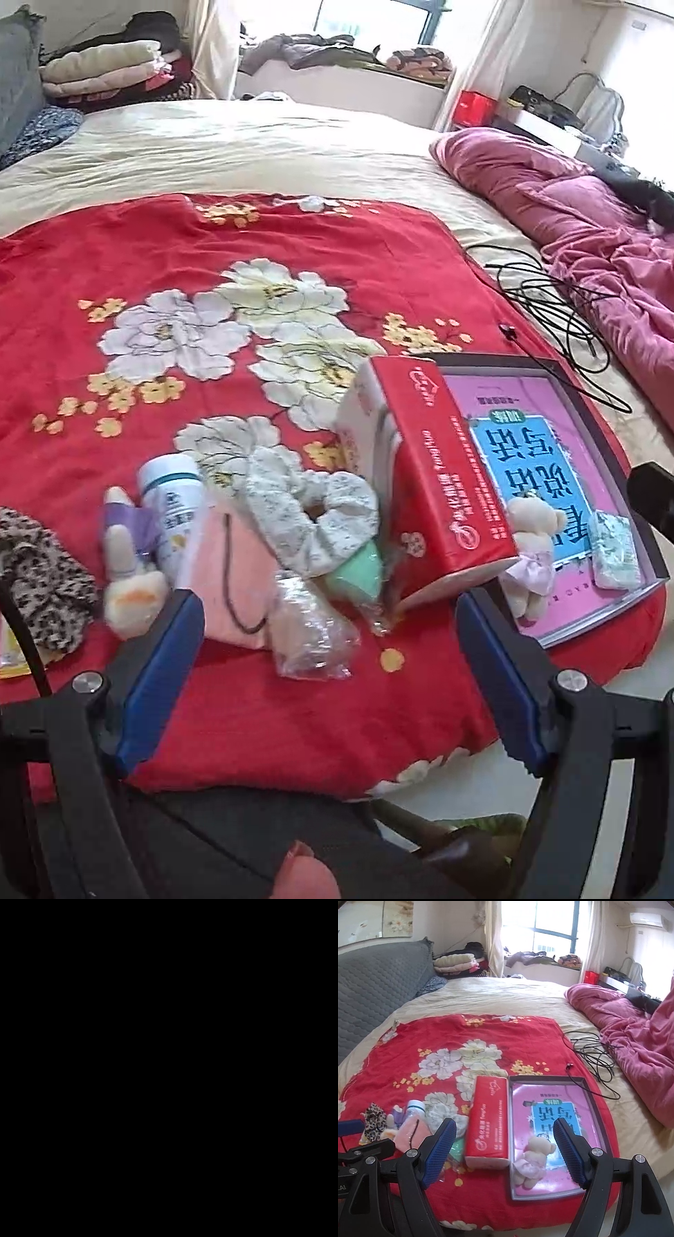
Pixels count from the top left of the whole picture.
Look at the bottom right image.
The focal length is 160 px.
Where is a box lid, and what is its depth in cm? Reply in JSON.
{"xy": [585, 1101], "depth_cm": 40.5}
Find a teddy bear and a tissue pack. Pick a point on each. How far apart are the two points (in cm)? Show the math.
Teddy bear: pixel (536, 1155), depth ≈ 27.0 cm
Tissue pack: pixel (488, 1120), depth ≈ 27.2 cm
Difference in the image plane ≈ 11.3 cm
Depth difference = 27.2 - 27.0 = 0.2 cm
Total distance = √(difference in the image plane² + depth difference²) = √(11.3² + 0.2²) = 11.3 cm
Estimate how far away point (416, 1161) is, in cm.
6.9
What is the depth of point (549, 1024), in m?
0.709
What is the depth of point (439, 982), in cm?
132.5
